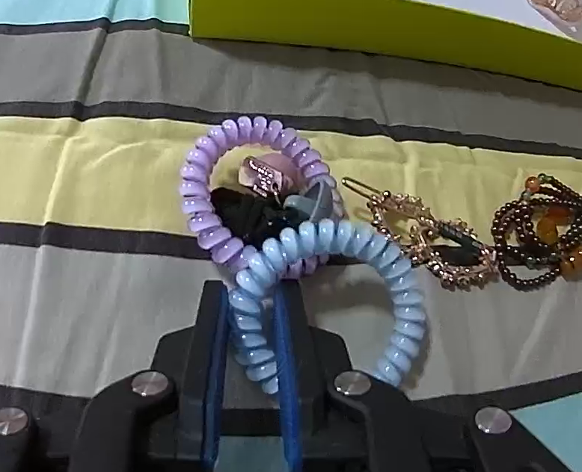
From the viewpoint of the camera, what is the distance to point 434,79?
193 millimetres

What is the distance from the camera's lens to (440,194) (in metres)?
0.163

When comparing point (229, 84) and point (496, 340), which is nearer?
point (496, 340)

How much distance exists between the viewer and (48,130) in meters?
0.146

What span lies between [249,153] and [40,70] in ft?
0.314

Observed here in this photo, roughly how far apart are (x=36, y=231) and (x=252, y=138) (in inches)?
2.96

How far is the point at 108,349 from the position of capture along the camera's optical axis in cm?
11.9

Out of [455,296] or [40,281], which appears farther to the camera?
[455,296]

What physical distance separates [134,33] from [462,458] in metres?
0.189

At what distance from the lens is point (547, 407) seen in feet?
0.434

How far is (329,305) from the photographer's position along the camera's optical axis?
0.137 metres

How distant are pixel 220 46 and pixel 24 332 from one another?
0.442ft

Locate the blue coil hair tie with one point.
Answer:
(333, 304)

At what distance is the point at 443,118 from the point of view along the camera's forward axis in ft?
0.599

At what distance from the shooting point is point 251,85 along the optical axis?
0.172 meters

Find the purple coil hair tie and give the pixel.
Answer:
[247, 185]

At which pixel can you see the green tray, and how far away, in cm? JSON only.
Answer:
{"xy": [406, 27], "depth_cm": 17.6}

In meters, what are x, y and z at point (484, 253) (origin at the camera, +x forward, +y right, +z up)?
(0.151, 0.067, -0.008)

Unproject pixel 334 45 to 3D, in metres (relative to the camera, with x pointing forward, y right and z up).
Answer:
(0.188, 0.020, 0.082)

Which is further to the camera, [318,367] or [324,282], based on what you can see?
[324,282]
